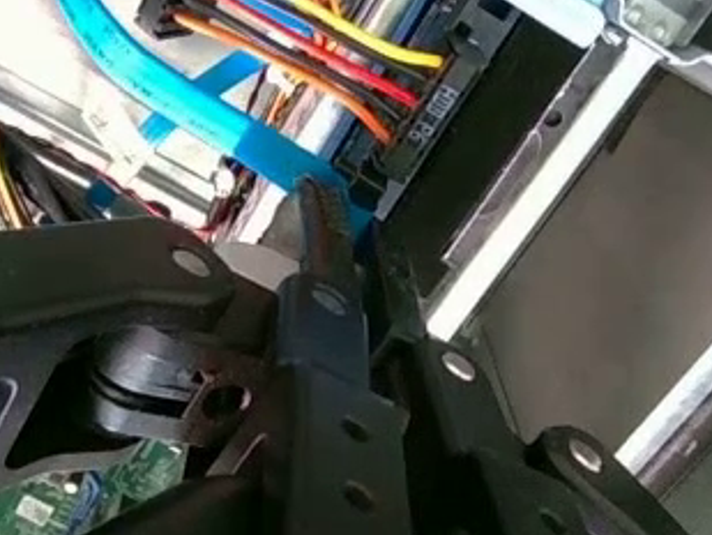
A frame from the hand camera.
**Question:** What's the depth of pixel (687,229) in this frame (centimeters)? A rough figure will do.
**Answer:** around 23 cm

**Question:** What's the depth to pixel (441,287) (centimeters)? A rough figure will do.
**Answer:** around 17 cm

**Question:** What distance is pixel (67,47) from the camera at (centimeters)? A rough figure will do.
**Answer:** around 30 cm

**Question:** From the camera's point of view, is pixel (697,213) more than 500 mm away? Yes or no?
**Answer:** no

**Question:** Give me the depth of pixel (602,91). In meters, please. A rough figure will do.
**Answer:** around 0.16 m

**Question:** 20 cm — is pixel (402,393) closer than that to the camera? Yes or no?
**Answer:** yes

